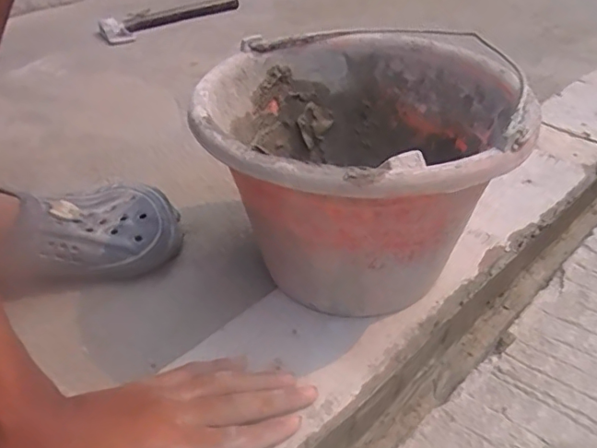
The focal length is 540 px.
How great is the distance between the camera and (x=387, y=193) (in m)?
0.298

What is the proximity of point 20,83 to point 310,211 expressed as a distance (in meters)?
0.660

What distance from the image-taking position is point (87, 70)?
85.6 centimetres

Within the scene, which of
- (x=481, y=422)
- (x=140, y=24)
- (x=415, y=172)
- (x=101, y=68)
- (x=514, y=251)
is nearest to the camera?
(x=415, y=172)

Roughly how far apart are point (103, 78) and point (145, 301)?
488 millimetres

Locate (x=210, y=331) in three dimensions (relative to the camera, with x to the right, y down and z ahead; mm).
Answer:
(-71, 87, 432)

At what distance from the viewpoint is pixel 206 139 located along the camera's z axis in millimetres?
346

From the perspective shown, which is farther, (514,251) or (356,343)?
(514,251)

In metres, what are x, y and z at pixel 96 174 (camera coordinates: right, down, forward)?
(-0.228, -0.055, 0.613)

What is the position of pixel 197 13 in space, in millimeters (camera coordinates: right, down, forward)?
(-191, -399, 1044)

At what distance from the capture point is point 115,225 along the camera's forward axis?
0.473 m

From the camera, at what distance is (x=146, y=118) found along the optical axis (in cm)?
72.7

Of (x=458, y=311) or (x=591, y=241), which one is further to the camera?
(x=591, y=241)

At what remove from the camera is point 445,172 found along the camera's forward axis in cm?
30.3

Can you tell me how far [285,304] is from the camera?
444 millimetres

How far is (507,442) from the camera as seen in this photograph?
0.353m

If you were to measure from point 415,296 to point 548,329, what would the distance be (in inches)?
4.65

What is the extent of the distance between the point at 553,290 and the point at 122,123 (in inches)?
21.96

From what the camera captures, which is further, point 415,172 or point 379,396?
point 379,396

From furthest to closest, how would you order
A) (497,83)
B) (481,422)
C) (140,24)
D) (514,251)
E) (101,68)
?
(140,24) → (101,68) → (514,251) → (497,83) → (481,422)

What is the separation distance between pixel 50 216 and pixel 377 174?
30.4 centimetres

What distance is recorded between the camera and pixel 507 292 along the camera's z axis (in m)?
0.508

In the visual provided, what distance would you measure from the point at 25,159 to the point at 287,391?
47.2 centimetres
